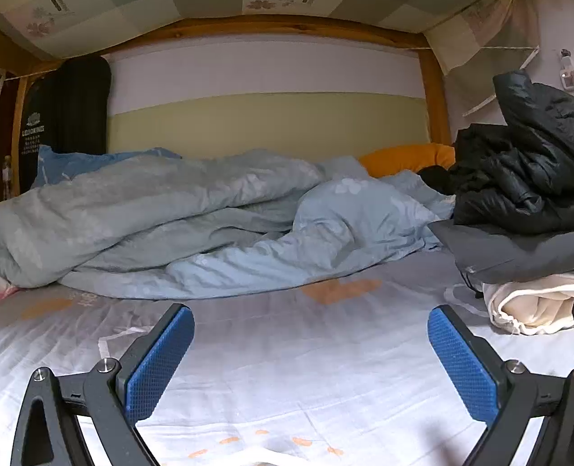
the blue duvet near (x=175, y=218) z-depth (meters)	0.624
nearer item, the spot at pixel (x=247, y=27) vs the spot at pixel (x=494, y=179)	spot at pixel (x=494, y=179)
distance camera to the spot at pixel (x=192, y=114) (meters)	0.989
